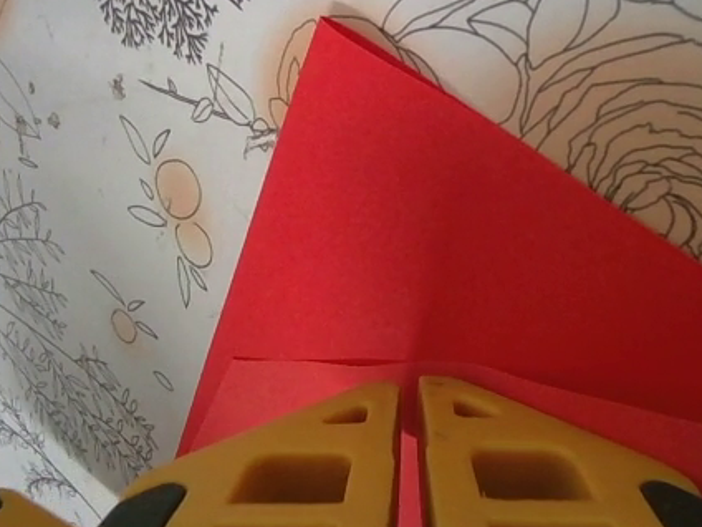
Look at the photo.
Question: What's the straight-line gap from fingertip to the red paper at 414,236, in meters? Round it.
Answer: roughly 0.03 m

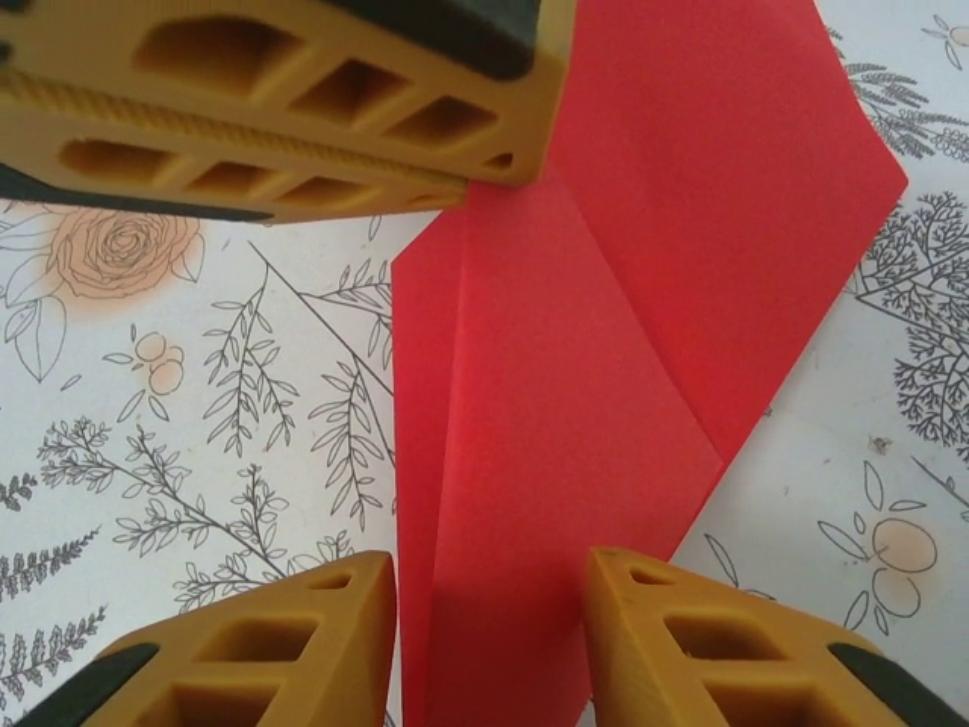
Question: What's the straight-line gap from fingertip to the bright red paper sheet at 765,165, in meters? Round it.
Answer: roughly 0.11 m

